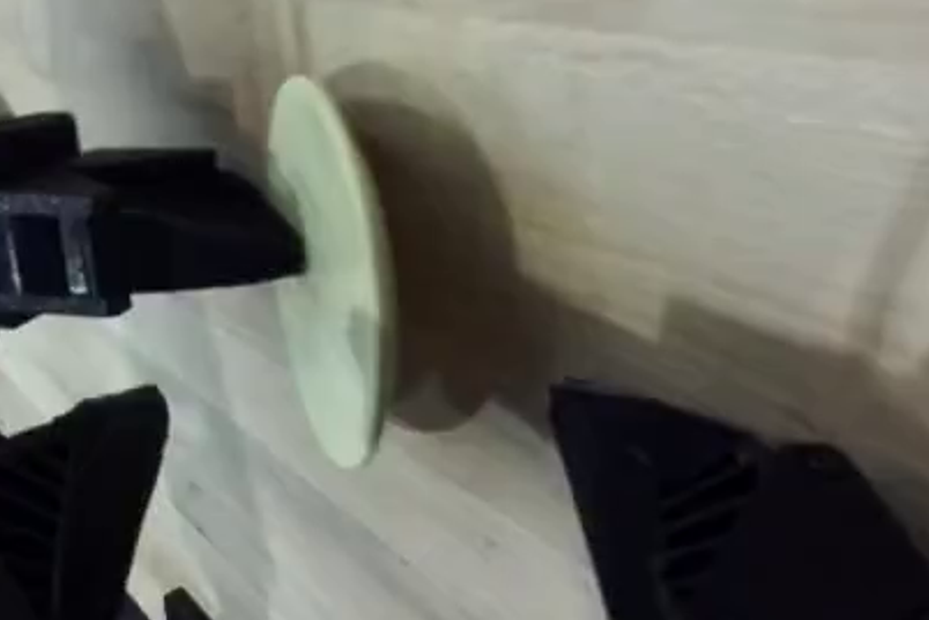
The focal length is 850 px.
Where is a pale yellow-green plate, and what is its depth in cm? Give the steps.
Location: (338, 318)
Edges: (321, 89), (348, 465)
Span in pixels = sqrt((348 - 321)^2 + (465 - 89)^2) = 377 px
Actual span: about 10.4 cm
Distance = focal length * actual span / span in pixels = 850 * 10.4 / 377 = 23.4 cm
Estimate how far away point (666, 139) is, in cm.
17.7
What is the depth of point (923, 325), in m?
0.15
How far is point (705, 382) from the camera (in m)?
0.18
